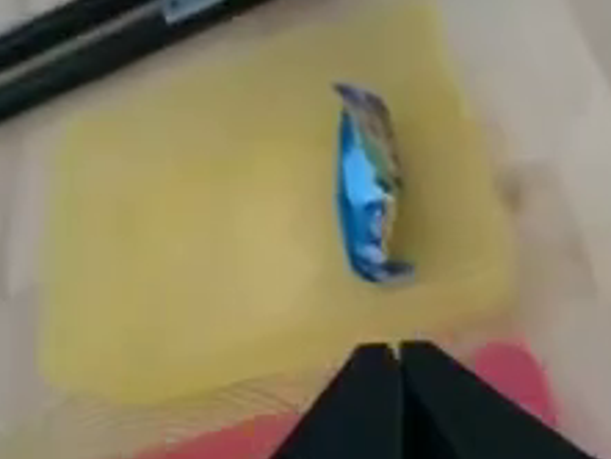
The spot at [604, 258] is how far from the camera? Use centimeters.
Estimated at 45.8 cm.

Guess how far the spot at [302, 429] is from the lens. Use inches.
It's about 3.2 in away.

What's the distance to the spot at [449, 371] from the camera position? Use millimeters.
The spot at [449, 371] sits about 96 mm away.

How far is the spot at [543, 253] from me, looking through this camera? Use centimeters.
Looks like 47.3 cm.

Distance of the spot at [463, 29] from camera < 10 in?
No.

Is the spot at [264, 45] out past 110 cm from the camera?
No.

